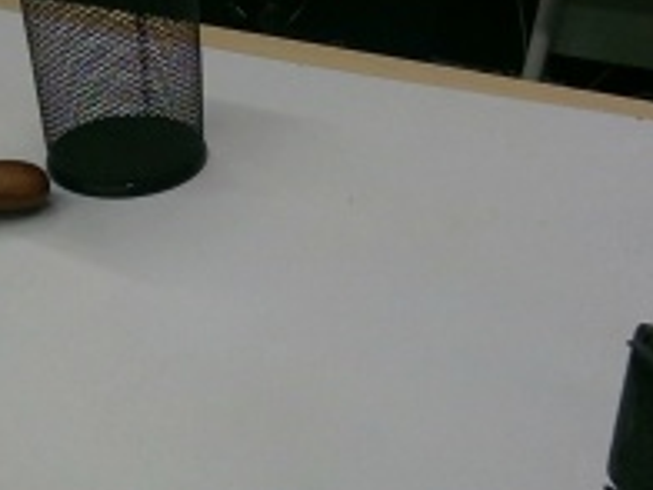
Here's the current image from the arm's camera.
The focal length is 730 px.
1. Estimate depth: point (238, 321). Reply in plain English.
The camera sees point (238, 321) at a depth of 0.265 metres.
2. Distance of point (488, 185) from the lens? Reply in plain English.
Point (488, 185) sits 0.361 metres from the camera.
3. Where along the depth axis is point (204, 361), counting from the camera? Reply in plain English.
In this image, the depth of point (204, 361) is roughly 0.247 metres.
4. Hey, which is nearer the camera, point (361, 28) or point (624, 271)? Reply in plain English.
Between point (361, 28) and point (624, 271), the one more in the foreground is point (624, 271).
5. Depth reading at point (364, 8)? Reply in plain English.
The picture puts point (364, 8) at a depth of 2.005 metres.
